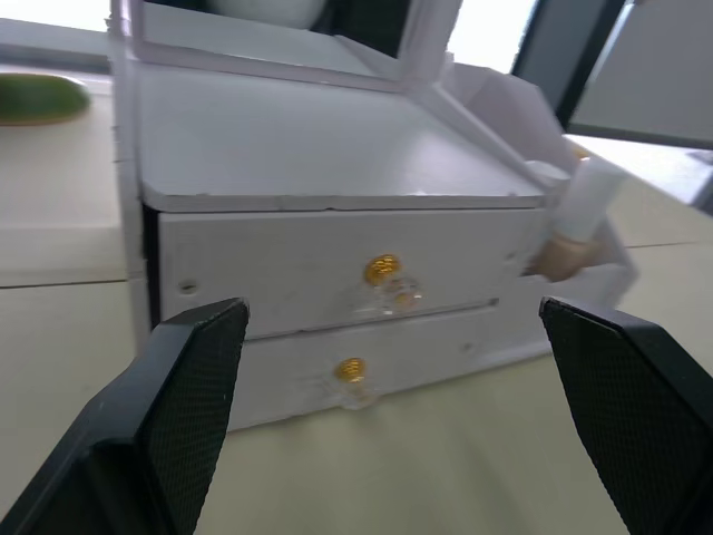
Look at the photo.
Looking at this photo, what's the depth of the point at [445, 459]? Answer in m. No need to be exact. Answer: Roughly 0.21 metres from the viewpoint.
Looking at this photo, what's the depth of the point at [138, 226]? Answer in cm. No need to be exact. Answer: The point at [138, 226] sits about 12 centimetres away.
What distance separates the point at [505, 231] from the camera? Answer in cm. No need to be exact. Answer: Depth: 18 centimetres.
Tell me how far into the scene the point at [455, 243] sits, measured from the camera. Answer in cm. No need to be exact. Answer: The camera is 17 centimetres from the point at [455, 243].
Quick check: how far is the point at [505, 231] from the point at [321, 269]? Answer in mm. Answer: Roughly 82 millimetres.
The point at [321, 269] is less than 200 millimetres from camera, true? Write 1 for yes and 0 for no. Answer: 1
